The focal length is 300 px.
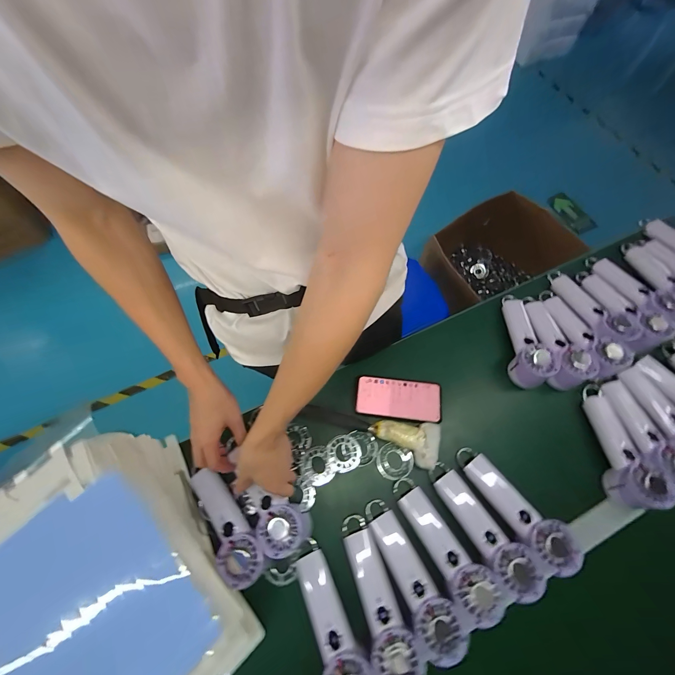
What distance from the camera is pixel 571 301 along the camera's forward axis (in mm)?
617

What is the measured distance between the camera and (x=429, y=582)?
0.420m

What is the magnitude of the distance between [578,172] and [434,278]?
1519mm

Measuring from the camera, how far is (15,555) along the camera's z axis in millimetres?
360

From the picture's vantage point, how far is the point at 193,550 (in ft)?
1.303

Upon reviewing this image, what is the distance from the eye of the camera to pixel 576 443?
52.6 centimetres

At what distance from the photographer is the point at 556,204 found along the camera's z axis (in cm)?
172.9

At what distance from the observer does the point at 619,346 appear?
528 mm

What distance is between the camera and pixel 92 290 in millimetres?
2166

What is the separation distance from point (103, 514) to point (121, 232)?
1.133ft

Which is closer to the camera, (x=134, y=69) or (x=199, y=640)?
(x=134, y=69)

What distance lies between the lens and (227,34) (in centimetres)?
14.9

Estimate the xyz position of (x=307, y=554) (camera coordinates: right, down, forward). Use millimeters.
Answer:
(-46, 331, 458)

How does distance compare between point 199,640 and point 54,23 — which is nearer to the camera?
point 54,23

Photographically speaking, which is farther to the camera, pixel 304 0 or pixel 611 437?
pixel 611 437

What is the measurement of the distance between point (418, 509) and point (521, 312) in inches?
16.70

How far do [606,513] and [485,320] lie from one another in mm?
373

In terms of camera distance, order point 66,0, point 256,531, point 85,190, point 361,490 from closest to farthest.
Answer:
point 66,0
point 85,190
point 256,531
point 361,490

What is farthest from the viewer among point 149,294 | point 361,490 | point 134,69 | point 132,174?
point 361,490

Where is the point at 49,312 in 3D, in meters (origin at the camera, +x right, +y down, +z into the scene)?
(-1.864, -0.159, 1.942)

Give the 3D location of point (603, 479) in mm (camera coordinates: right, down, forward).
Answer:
(438, 233, 493)

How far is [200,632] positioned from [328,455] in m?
0.301

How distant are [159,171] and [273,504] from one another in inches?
17.46
